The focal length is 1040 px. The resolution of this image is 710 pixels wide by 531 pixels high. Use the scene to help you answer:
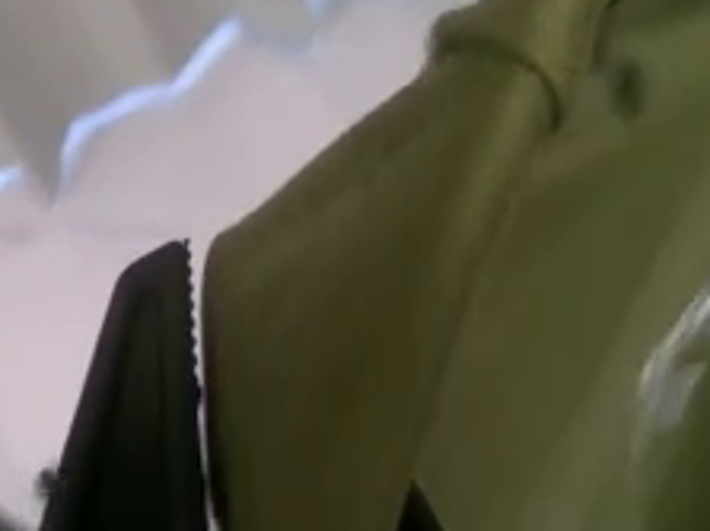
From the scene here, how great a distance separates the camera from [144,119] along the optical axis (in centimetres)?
146.6

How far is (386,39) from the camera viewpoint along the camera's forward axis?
1476 mm

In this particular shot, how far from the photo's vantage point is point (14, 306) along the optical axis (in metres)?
1.335

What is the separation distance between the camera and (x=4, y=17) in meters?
1.241

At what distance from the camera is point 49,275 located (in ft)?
4.439

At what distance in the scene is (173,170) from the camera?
1413mm

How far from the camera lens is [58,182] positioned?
4.681 ft

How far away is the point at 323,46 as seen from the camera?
1.486 meters

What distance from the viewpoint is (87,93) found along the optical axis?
1425mm
